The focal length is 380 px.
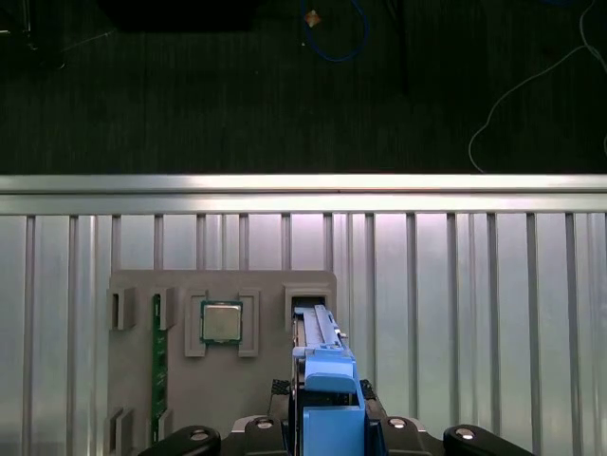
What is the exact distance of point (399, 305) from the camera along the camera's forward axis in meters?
0.35

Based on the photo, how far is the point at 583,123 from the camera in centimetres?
121.5

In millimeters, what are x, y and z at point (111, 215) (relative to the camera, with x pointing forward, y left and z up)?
(347, 179, 16)

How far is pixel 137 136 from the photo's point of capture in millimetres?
1154

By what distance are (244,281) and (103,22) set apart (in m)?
1.23

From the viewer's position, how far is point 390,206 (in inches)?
14.10

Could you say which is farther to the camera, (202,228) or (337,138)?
(337,138)

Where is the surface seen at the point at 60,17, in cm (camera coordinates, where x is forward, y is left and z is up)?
(116.1, 76.2, 67.1)

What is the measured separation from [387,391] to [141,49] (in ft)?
4.05

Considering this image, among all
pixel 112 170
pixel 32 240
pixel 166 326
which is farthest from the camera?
pixel 112 170

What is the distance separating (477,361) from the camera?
13.94 inches

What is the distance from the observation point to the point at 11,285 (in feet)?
1.12

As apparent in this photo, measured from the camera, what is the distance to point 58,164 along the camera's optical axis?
1.15 m

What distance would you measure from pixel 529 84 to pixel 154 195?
4.306 ft

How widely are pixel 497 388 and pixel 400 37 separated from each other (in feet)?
3.75

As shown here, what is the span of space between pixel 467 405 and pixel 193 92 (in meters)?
1.13

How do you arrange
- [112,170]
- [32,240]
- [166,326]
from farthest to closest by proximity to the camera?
[112,170]
[32,240]
[166,326]

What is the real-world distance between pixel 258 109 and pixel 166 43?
1.178 ft

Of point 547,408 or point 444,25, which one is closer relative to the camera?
point 547,408

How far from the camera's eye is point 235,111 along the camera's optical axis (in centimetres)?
116.7

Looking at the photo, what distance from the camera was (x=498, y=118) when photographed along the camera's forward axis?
120.3 cm

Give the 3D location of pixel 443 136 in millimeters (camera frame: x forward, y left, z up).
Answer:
(1191, -445, 306)

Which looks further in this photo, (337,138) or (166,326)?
(337,138)
